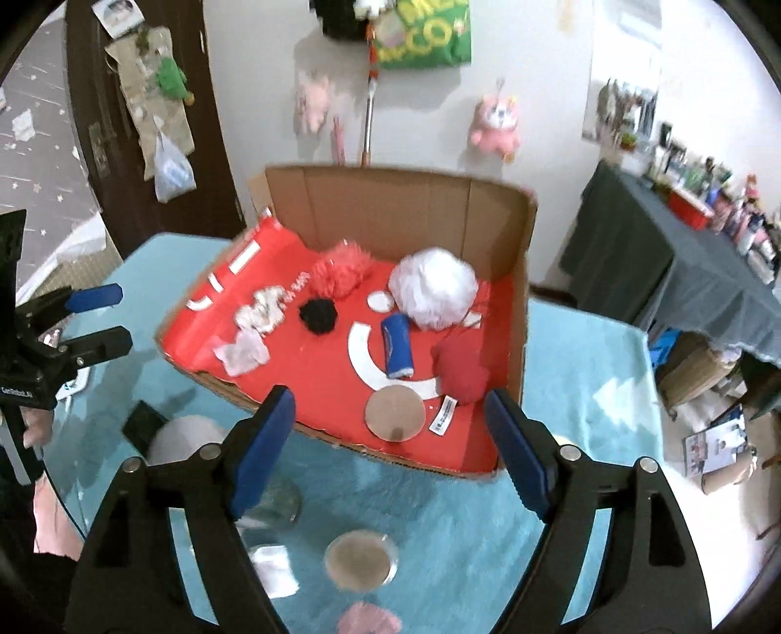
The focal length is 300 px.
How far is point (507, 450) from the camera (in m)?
0.084
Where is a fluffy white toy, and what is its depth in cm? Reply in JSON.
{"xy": [432, 287], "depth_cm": 29.7}
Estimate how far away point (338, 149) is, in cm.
116.6
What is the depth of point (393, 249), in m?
0.400
